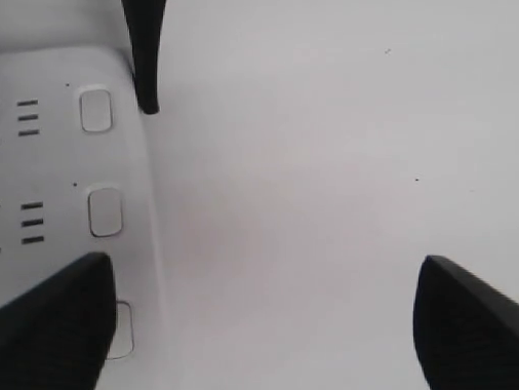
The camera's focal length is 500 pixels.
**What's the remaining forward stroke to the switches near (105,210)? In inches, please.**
~2.8 inches.

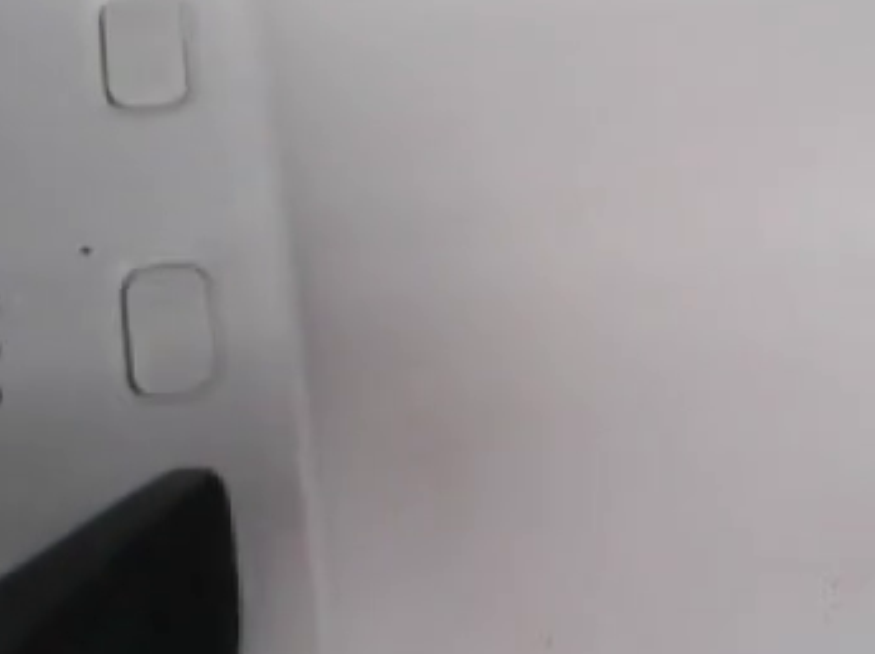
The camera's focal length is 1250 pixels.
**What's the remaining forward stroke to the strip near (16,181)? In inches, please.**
~2.6 inches.

